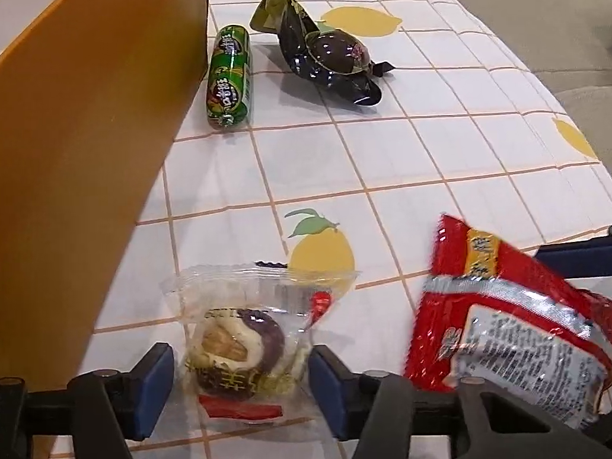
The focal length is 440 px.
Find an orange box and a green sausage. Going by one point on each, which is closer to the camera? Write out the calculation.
Orange box: at (4, 186), depth ≈ 9.2 cm
Green sausage: at (230, 77), depth ≈ 21.9 cm
Depths: 9.2 < 21.9
Closer to the camera: orange box
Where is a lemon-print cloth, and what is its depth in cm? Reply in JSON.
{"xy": [420, 163], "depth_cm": 22.5}
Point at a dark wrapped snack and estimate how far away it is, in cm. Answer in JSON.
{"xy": [325, 51], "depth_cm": 22.6}
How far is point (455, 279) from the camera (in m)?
0.171
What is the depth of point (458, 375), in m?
0.152
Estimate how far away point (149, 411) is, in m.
0.107
